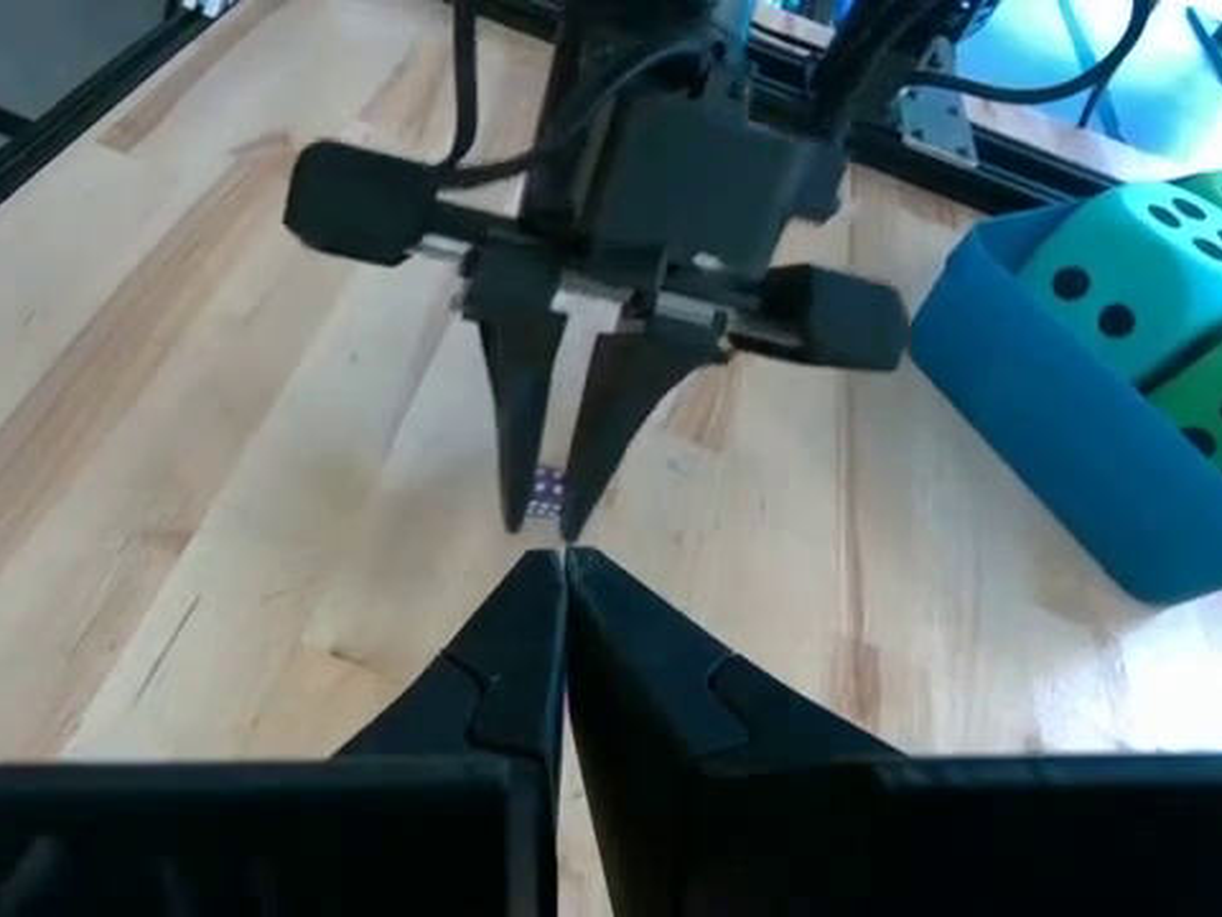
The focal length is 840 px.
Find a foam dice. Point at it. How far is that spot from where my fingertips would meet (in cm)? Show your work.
Where the fingertips would meet: pixel (579, 598), depth ≈ 10.9 cm
Foam dice: pixel (1151, 271), depth ≈ 38.4 cm
Forward = object depth - fingertip depth = 38.4 - 10.9 = 27.5 cm
Right of the fingertips ≈ 29.5 cm
Down from the fingertips ≈ -10.5 cm
Distance = √(forward² + right² + down²) = √(27.5² + 29.5² + (-10.5)²) = 41.7 cm
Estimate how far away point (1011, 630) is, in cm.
33.1
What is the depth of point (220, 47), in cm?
43.6
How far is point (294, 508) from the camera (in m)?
0.286
